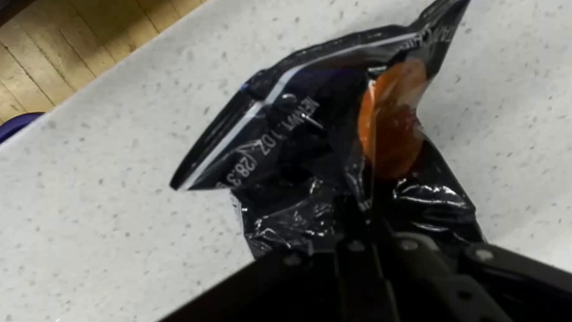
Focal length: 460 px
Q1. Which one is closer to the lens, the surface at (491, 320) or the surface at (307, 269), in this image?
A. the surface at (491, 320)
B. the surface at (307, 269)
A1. A

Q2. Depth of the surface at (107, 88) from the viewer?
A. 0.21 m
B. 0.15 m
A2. A

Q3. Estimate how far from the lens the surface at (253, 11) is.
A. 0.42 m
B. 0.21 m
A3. B

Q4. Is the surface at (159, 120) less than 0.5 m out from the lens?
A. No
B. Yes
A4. B

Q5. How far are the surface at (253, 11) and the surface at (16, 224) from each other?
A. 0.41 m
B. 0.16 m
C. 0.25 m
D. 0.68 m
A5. B

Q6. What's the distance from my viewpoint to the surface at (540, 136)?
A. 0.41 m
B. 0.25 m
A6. B

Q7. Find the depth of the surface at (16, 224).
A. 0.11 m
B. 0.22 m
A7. B

